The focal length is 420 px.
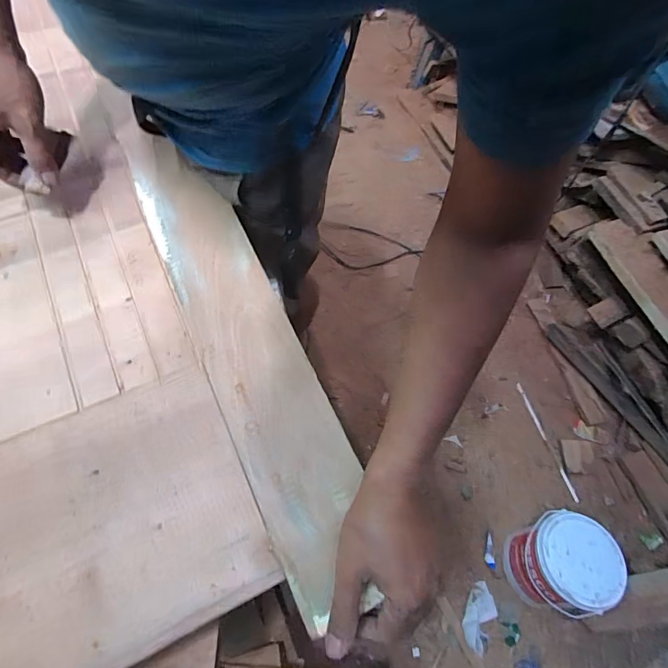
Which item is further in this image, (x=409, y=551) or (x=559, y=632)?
(x=559, y=632)

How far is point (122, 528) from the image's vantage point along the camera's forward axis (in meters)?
0.364

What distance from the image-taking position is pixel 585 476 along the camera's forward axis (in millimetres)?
1170

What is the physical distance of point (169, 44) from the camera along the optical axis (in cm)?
33.6

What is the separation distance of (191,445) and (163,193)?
12.56 inches

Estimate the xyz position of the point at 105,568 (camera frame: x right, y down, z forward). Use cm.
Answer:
(-19.2, 19.7, 35.1)

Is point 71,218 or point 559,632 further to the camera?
point 559,632

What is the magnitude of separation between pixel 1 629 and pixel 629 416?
1424 millimetres

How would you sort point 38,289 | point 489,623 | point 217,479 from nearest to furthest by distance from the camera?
point 217,479 < point 38,289 < point 489,623

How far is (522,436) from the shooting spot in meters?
1.206

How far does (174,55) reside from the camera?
343 millimetres

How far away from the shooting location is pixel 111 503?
1.218 feet

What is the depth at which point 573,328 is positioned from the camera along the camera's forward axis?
1382 millimetres

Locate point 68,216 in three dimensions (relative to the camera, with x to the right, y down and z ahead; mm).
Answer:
(-326, -145, 514)

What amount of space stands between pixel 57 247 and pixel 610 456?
1393 millimetres

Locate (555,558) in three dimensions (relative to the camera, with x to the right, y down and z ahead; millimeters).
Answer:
(466, 473, 881)

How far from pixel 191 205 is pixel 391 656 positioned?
3.340 ft

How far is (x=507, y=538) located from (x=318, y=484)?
2.938 feet

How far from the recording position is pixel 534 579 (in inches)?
35.90

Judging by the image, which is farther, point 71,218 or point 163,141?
point 163,141

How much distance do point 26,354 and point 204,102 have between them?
1.025 feet

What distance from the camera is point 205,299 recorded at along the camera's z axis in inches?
18.48

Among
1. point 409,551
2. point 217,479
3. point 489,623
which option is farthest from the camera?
point 489,623
